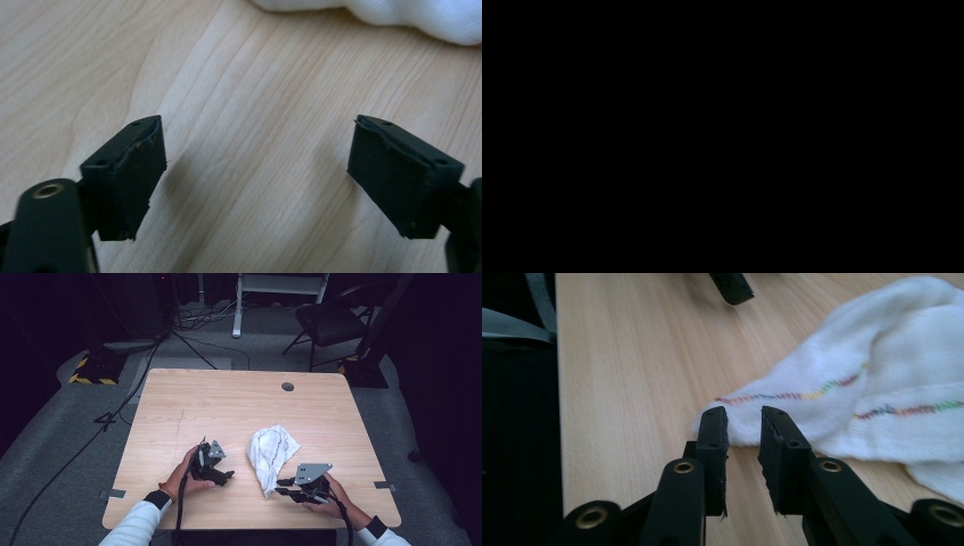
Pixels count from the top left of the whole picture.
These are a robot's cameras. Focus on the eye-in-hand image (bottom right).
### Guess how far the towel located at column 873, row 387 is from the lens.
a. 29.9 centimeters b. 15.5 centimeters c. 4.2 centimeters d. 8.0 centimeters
b

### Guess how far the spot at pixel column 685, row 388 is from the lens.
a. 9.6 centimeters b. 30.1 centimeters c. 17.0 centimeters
c

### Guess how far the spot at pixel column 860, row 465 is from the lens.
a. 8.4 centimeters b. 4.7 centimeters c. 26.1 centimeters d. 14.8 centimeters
d

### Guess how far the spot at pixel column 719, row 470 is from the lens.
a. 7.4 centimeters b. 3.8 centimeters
a

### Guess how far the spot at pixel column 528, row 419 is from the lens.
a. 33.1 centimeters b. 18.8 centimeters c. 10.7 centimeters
b

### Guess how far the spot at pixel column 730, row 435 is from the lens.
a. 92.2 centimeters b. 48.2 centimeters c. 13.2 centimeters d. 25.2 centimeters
c

